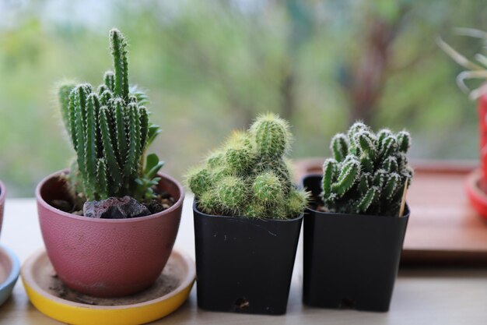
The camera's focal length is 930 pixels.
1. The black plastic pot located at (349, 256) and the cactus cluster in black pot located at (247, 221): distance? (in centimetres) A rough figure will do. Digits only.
7
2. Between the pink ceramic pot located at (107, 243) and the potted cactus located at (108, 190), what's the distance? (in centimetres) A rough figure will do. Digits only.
4
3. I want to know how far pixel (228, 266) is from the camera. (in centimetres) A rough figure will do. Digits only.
60
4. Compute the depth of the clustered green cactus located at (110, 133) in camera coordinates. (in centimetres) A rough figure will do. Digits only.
59
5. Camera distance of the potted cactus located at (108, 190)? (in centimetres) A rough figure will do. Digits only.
60
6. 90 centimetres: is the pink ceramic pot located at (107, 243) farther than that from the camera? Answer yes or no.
No.
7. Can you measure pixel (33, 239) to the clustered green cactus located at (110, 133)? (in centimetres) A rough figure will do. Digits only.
16
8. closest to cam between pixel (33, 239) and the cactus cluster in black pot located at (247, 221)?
cactus cluster in black pot located at (247, 221)
